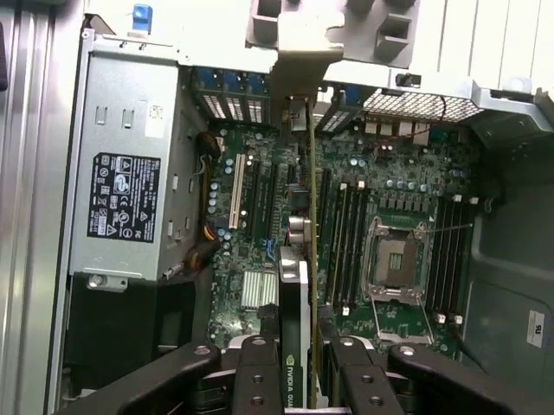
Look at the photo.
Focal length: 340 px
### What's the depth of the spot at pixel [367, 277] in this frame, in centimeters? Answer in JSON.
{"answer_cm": 40.8}

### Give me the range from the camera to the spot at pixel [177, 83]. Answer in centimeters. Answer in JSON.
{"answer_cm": 25.6}

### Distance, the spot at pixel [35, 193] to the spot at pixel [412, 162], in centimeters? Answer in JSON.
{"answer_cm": 45.8}

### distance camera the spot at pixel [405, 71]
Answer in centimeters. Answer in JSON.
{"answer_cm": 25.7}

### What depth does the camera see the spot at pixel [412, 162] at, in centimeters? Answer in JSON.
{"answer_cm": 39.9}

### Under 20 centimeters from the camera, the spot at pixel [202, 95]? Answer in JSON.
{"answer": false}

